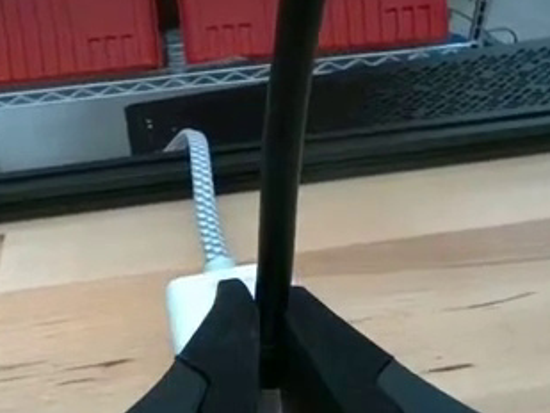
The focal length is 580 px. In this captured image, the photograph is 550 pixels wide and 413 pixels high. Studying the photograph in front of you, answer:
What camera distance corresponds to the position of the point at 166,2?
1194 millimetres

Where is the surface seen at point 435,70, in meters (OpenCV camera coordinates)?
(0.196, -0.169, 0.747)

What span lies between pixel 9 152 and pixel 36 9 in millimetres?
695

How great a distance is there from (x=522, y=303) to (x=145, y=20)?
1.01m

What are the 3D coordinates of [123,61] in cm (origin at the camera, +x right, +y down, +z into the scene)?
(-30.3, -28.9, 112.5)

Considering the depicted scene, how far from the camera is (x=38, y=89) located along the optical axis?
1.13 m

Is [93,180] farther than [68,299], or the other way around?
[93,180]

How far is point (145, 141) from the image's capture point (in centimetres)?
62.6

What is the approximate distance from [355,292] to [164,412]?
208 mm

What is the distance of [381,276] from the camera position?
26.9cm

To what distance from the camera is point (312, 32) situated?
0.08 metres

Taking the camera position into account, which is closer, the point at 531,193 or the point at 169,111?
the point at 531,193

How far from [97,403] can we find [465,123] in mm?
241

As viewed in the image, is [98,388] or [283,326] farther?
[98,388]

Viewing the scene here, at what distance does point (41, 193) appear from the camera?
0.965ft

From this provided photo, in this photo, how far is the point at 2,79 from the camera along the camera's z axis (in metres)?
1.10

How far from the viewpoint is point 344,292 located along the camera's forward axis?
10.27 inches

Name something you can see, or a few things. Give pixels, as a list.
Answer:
- thin black cable (285,121)
